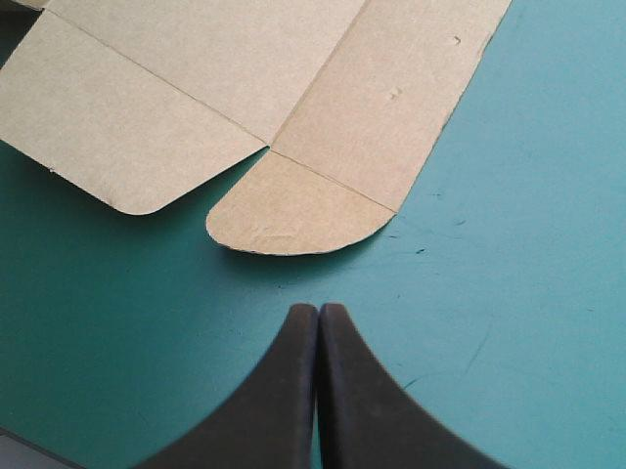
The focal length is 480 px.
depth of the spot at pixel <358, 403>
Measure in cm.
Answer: 8 cm
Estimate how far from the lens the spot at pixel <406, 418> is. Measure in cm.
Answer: 7 cm
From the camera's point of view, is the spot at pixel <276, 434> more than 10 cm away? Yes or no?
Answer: no
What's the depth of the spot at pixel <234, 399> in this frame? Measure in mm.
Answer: 76 mm
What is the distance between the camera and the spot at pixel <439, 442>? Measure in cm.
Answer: 7 cm
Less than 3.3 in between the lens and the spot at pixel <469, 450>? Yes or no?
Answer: yes
